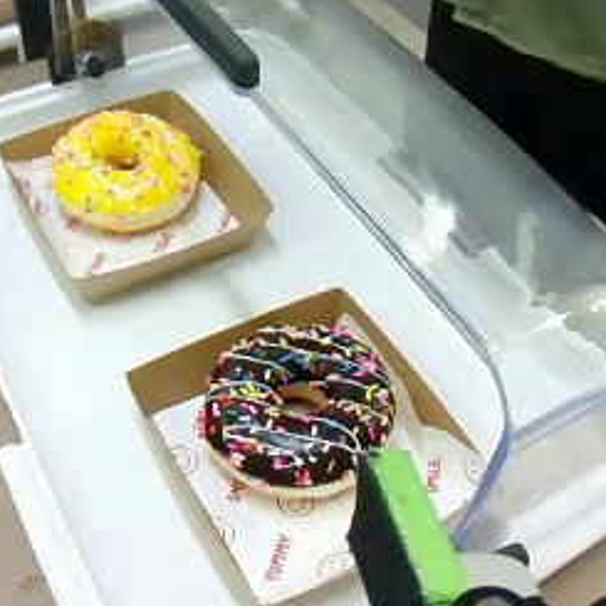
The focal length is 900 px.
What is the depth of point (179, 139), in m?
0.572
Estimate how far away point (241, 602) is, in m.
0.378
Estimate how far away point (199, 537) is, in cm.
40.4
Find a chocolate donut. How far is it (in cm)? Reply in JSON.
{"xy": [300, 396], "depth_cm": 41.4}
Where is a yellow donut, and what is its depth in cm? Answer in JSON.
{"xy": [124, 166], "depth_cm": 56.8}
